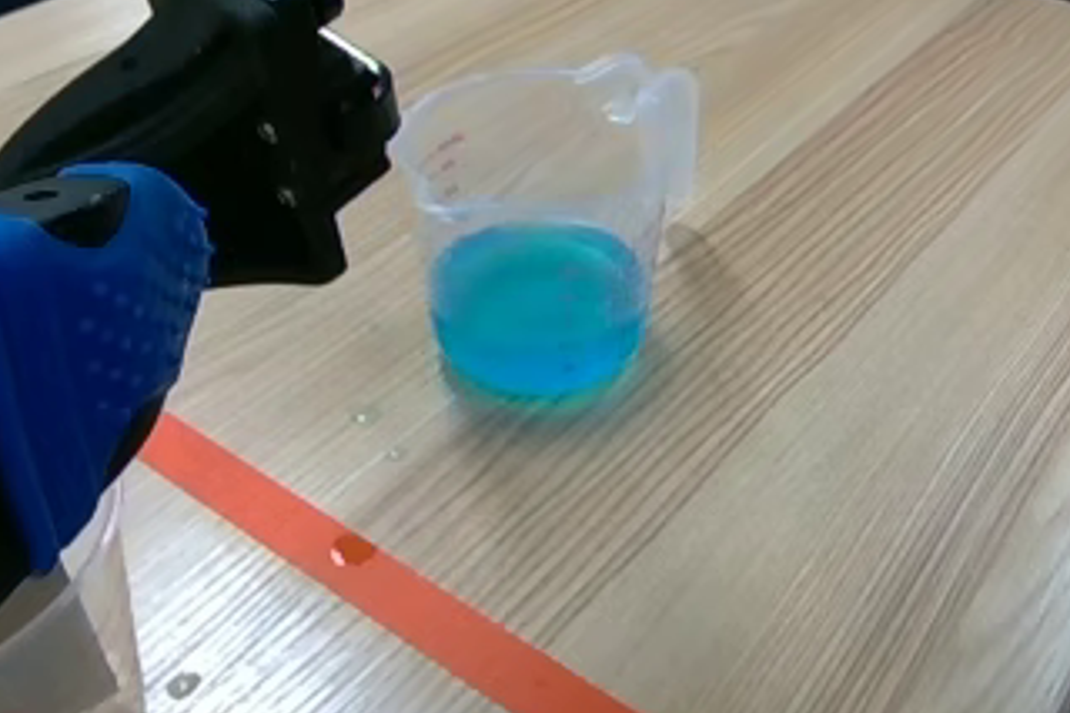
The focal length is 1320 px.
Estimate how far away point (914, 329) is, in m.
0.484
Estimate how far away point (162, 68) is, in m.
0.211
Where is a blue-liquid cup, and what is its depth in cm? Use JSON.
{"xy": [513, 205], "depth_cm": 40.5}
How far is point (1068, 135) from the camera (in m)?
0.612
